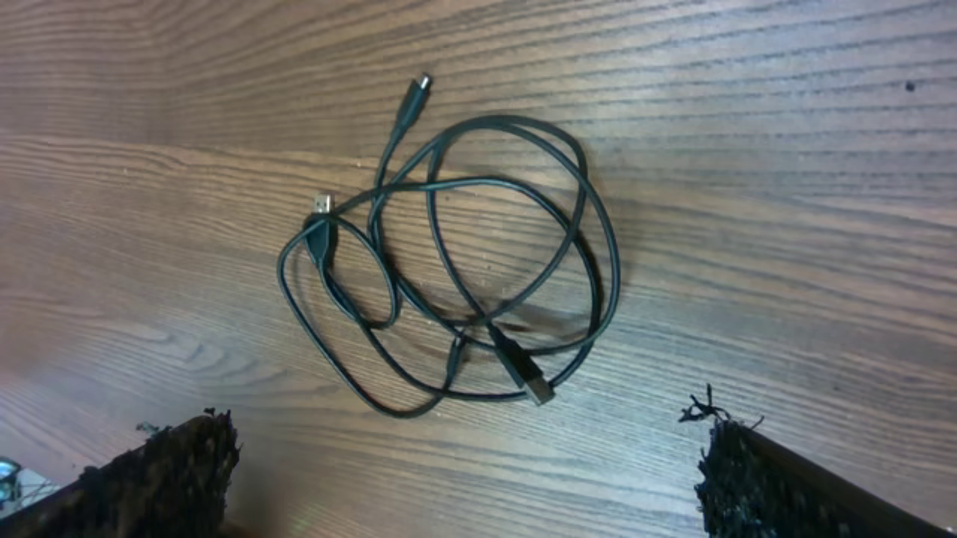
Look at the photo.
Forward gap along the tool axis between gripper tips and the plug at [516, 360]? Give it in centimeters. 13.8 cm
how far sideways is the plug at [516, 360] from the tool tip
Give it in centimeters. right 2.1 cm
